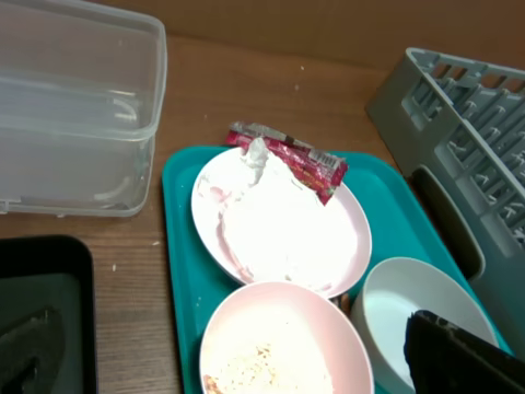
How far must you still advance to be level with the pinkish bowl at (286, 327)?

Close to 137 mm.

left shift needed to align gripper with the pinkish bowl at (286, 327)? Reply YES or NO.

NO

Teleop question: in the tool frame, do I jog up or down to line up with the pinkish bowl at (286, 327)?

It's down in the gripper's frame.

